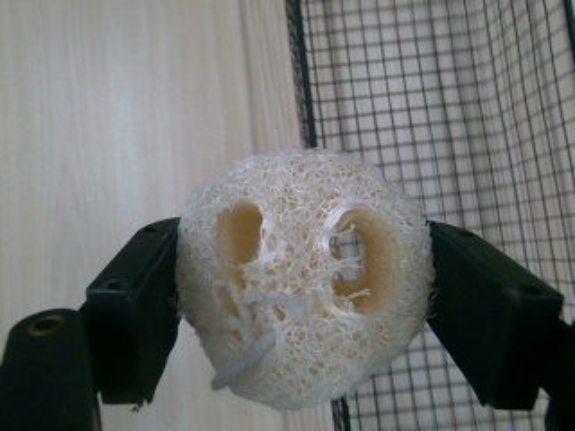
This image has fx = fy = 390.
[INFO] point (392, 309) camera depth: 8.5cm.
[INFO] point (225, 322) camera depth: 8.4cm.
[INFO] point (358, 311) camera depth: 8.5cm.
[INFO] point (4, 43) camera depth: 28.2cm.
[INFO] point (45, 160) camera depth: 27.5cm.
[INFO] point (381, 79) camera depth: 29.0cm.
